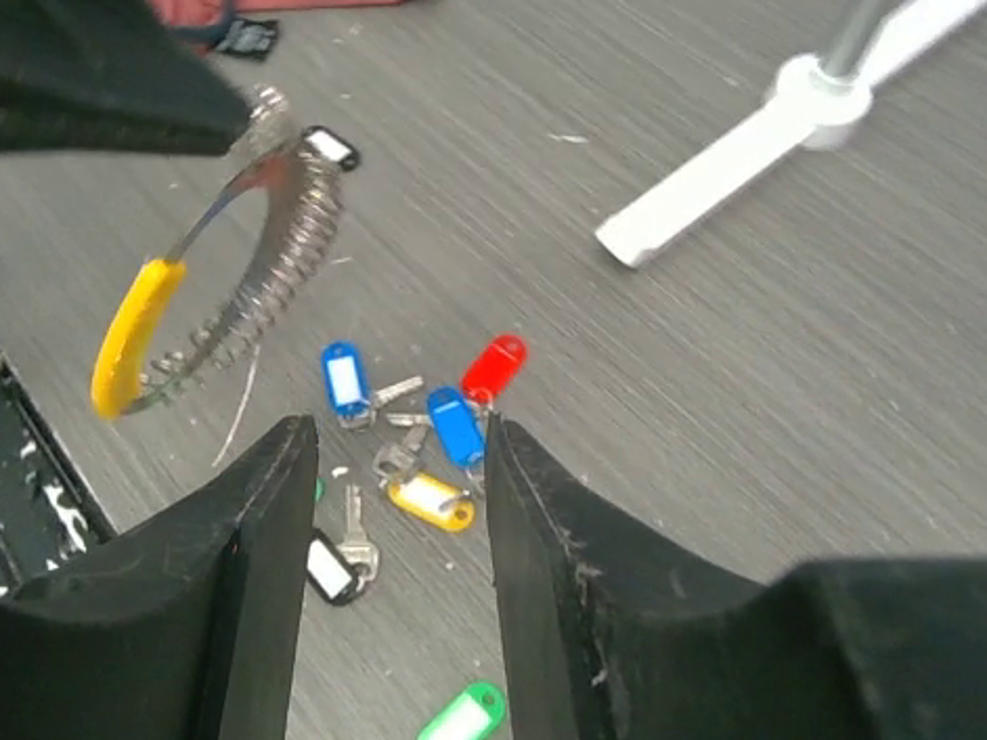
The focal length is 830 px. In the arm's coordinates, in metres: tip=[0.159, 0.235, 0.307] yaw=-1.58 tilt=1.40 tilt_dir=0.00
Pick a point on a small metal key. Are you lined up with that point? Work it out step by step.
Small metal key: at (401, 458)
Going straight down, the gripper lands at: (449, 671)
Gap right in the image ~ -0.023 m
Gap up in the image ~ 0.109 m
Image right, in the arm's axes = (cos(yaw), sin(yaw)) = (cos(-1.58), sin(-1.58)) = (-0.009, -1.000)
Image up, in the arm's axes = (-sin(yaw), cos(yaw)) = (1.000, -0.009)
Move = gap right * image right + gap up * image up = -0.023 * (-0.009, -1.000) + 0.109 * (1.000, -0.009) = (0.109, 0.022) m
Goal = tip + move = (0.159, 0.235) + (0.109, 0.022) = (0.268, 0.257) m
Length of the move = sqrt(0.109**2 + 0.022**2) = 0.111 m
Lined up (within 0.02 m)? 0.111 >= 0.02, so no
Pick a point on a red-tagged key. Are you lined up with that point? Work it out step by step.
Red-tagged key: at (497, 363)
Going straight down, the gripper lands at: (449, 671)
Gap right in the image ~ 0.032 m
Gap up in the image ~ 0.164 m
Image right, in the arm's axes = (cos(yaw), sin(yaw)) = (cos(-1.58), sin(-1.58)) = (-0.009, -1.000)
Image up, in the arm's axes = (-sin(yaw), cos(yaw)) = (1.000, -0.009)
Move = gap right * image right + gap up * image up = 0.032 * (-0.009, -1.000) + 0.164 * (1.000, -0.009) = (0.164, -0.033) m
Goal = tip + move = (0.159, 0.235) + (0.164, -0.033) = (0.323, 0.202) m
Length of the move = sqrt(0.164**2 + (-0.033)**2) = 0.167 m
Lined up (within 0.02 m)? 0.167 >= 0.02, so no
